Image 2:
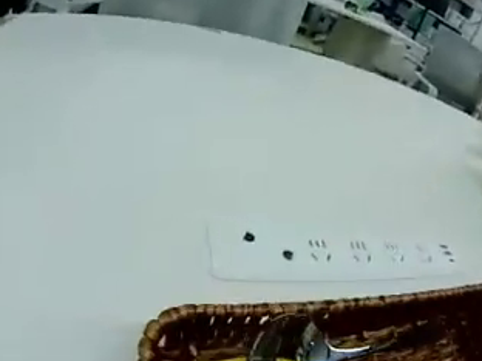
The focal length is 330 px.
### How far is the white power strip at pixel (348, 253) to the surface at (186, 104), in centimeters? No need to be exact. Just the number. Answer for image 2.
26

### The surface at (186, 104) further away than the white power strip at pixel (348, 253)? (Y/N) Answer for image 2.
Y

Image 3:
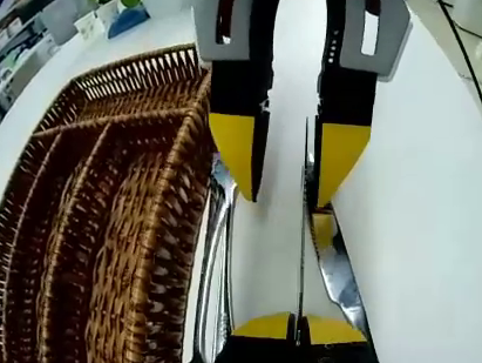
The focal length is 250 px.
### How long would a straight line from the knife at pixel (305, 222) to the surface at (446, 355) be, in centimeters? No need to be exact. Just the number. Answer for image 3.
13

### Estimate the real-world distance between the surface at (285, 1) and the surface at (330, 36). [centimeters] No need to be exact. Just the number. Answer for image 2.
251

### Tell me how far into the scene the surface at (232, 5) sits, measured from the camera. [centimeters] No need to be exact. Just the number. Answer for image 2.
69

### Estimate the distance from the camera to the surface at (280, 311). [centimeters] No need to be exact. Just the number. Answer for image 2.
15

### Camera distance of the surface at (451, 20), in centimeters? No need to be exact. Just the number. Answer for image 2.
395

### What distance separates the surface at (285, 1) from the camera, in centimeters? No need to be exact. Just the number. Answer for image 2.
70

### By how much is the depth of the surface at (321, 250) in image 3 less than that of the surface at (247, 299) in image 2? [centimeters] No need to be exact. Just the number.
7

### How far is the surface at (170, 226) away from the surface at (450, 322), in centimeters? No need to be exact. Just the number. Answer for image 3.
18

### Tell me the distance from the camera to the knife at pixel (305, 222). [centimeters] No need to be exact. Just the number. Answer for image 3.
15

